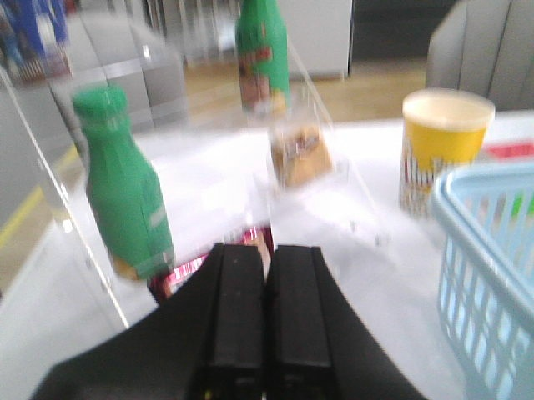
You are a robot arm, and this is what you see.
With y growing downward, would a filter keeping objects whose y is greater than the y of the popcorn cup seen at [447, 121] keep the green bottle seen at [125, 197]? Format: JSON -> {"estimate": "yes"}
If y coordinates were measured upward from the bottom edge of the photo, which of the green bottle seen at [125, 197] or the popcorn cup seen at [447, 121] would have the larger y? Format: JSON -> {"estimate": "the popcorn cup"}
Seen from behind a backlit sign showing this photo, does the green bottle seen at [125, 197] appear to the left or right of the popcorn cup seen at [447, 121]? Format: JSON -> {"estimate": "right"}
From the camera's view, which side of the popcorn cup seen at [447, 121] should you push, left or right, to slide it away from the green bottle seen at [125, 197]? Format: JSON -> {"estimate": "left"}
